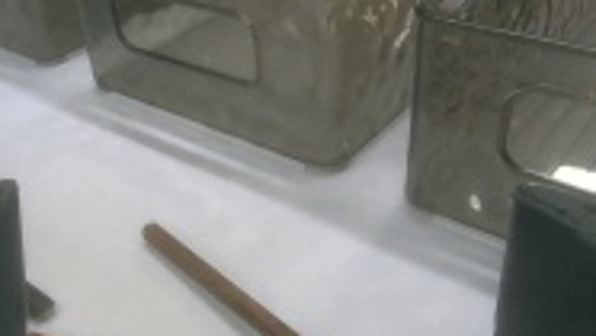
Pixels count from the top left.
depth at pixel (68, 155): 30.4 cm.
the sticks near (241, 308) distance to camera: 22.0 cm.
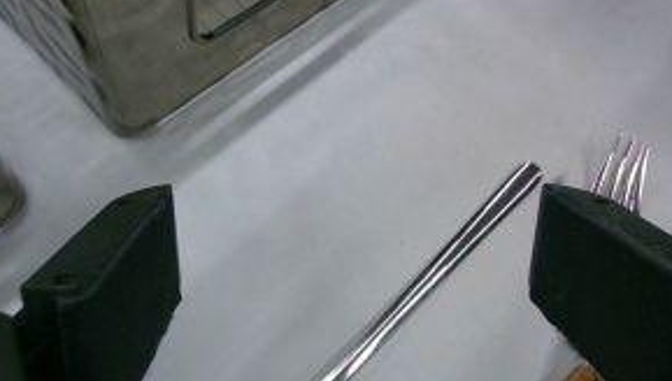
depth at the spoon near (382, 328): 17.6 cm.
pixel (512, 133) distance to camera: 22.5 cm.
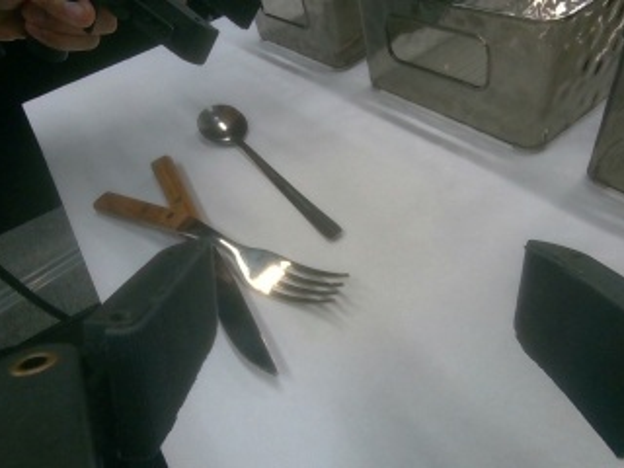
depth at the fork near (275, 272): 22.5 cm.
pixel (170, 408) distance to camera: 7.4 cm.
